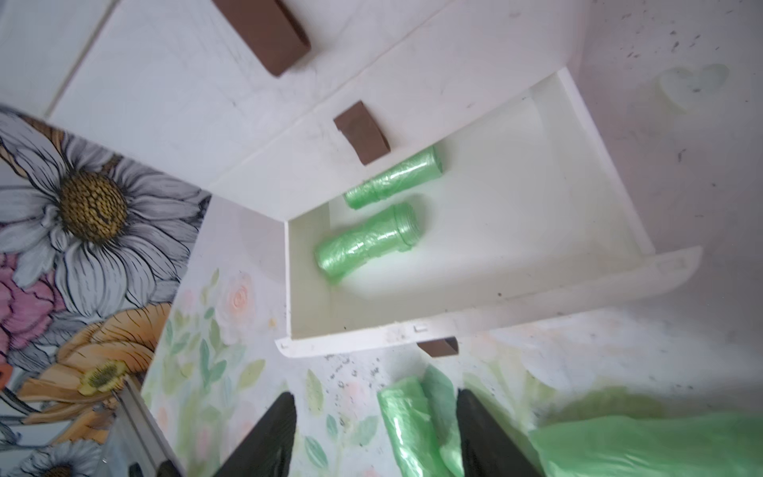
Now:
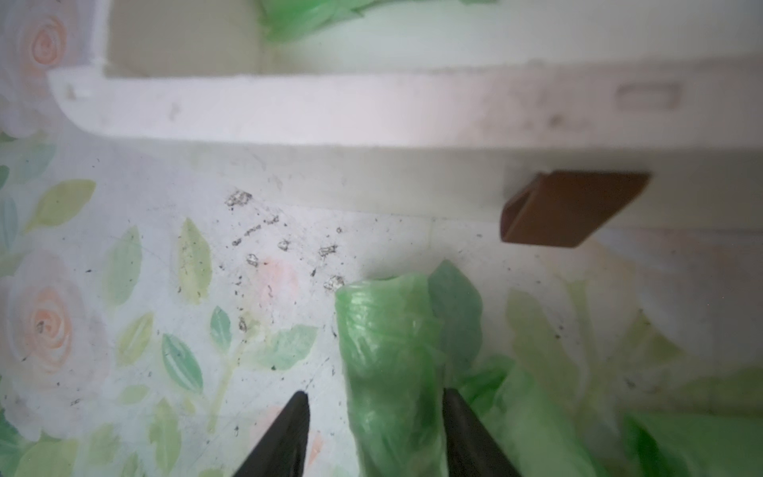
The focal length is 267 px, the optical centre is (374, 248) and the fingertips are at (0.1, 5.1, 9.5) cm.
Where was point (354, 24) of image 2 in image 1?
[364, 266]
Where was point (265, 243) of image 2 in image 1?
[345, 374]
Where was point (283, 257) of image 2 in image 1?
[355, 380]
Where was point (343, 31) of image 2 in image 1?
[361, 271]
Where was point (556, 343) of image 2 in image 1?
[493, 398]
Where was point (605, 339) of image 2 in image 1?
[516, 391]
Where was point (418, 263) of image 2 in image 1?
[417, 368]
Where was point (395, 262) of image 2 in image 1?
[406, 370]
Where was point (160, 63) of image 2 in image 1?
[304, 325]
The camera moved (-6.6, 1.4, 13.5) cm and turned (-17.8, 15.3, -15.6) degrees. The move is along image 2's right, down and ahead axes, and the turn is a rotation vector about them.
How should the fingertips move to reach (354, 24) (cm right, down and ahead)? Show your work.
In image 1: (364, 266)
Lens distortion: small, but non-square pixels can throw off triangulation
Depth ≈ 12.2 cm
Right of the camera ≈ -0.9 cm
Down from the camera ≈ -9.6 cm
Offset = (right, down, depth) - fingertips = (-0.9, -9.6, 12.2) - (0.1, 5.1, 9.5) = (-1.0, -14.7, 2.7) cm
Between the fingers? no
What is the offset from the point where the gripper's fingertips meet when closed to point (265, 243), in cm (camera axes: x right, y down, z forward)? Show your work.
In image 1: (345, 374)
Lens distortion: small, but non-square pixels can throw off triangulation
Depth ≈ 13.8 cm
Right of the camera = (x - centre x) · depth / focal length = (265 - 374) · 13.8 / 267 = -5.6 cm
Down from the camera = (y - centre y) · depth / focal length = (243 - 248) · 13.8 / 267 = -0.3 cm
Offset = (right, down, depth) - fingertips = (-5.6, -0.3, 13.8) - (0.1, 5.1, 9.5) = (-5.7, -5.4, 4.3) cm
Between the fingers? no
